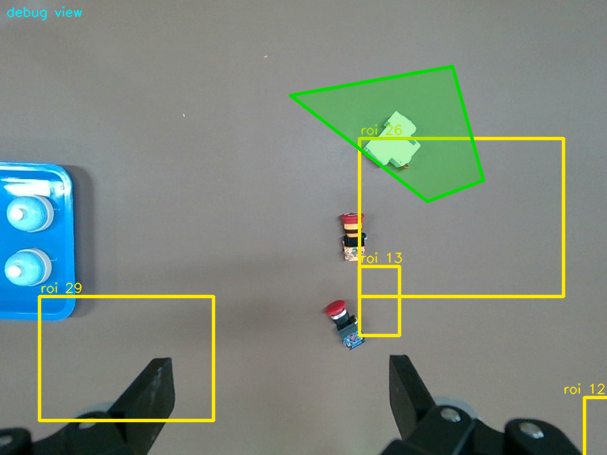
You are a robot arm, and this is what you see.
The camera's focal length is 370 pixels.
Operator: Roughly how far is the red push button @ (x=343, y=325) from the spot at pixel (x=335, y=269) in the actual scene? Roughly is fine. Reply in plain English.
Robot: Taking depth into account, the red push button @ (x=343, y=325) and the spot at pixel (x=335, y=269) are 0.09 m apart.
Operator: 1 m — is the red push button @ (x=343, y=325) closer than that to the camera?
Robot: Yes
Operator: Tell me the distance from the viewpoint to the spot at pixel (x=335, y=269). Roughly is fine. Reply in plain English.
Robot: The camera sees the spot at pixel (x=335, y=269) at a depth of 0.63 m.
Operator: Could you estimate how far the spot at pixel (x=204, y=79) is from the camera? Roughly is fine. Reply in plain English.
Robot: Looking through the camera, the spot at pixel (x=204, y=79) is about 0.60 m away.
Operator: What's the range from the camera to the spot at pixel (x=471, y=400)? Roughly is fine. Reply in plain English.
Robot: In camera coordinates, the spot at pixel (x=471, y=400) has a depth of 0.65 m.
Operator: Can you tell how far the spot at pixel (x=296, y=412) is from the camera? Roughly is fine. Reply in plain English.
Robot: The distance from the camera to the spot at pixel (x=296, y=412) is 0.66 m.
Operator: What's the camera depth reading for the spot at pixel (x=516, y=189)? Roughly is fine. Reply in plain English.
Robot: The z-distance from the camera to the spot at pixel (x=516, y=189) is 0.61 m.
